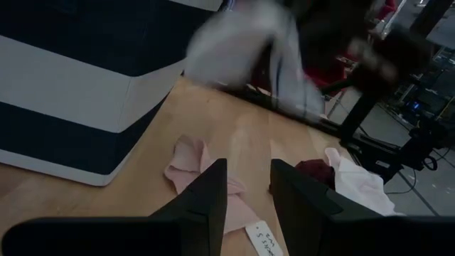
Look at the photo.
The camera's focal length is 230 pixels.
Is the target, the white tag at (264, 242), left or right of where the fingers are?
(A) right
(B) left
(A)

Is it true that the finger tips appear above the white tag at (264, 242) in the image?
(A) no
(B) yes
(B)

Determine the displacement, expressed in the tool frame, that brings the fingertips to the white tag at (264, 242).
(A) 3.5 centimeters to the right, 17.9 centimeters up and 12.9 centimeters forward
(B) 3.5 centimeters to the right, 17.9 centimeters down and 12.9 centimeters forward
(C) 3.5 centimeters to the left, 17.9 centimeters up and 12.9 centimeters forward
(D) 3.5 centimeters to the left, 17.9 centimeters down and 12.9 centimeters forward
(B)

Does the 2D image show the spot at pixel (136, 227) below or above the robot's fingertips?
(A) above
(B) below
(B)

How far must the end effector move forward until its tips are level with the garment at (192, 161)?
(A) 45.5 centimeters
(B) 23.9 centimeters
(B)

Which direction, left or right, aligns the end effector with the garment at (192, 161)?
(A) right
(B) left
(B)

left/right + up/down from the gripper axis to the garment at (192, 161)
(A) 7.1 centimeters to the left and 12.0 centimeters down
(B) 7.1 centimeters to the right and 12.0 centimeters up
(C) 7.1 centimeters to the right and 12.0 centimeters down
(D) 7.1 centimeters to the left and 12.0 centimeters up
(A)

